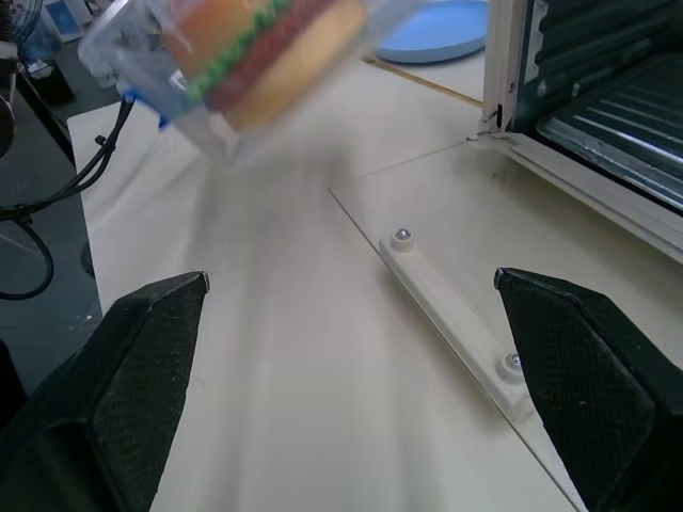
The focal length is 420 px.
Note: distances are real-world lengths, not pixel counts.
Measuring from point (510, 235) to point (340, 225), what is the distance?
0.394 ft

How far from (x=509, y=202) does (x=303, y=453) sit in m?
0.22

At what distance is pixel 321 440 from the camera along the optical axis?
0.674 feet

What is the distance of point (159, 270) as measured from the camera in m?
0.33

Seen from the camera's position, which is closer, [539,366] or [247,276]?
[539,366]

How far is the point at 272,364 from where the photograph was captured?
0.24 m

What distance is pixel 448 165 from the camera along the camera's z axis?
1.147 feet

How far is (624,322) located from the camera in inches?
2.68

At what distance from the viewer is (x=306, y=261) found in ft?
0.99

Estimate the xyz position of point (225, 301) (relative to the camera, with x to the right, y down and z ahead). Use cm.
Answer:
(-7.5, 3.2, 28.7)

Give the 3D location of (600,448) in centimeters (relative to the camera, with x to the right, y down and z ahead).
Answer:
(4.1, 3.0, 6.5)

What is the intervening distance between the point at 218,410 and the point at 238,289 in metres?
0.09

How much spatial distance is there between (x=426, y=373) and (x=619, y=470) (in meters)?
0.16

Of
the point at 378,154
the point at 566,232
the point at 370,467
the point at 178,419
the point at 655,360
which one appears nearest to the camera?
the point at 655,360

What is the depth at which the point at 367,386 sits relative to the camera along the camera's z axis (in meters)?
0.22

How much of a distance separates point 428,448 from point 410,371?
0.04 m

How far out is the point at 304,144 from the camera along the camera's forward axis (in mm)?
424

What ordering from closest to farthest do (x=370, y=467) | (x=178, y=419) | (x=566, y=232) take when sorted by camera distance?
(x=178, y=419), (x=370, y=467), (x=566, y=232)

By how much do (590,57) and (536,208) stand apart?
0.12 m

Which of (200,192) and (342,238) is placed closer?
(342,238)

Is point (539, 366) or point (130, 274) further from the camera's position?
point (130, 274)

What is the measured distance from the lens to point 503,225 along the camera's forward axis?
0.28 m

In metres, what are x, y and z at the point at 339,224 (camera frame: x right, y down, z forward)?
(0.003, -0.023, 0.323)
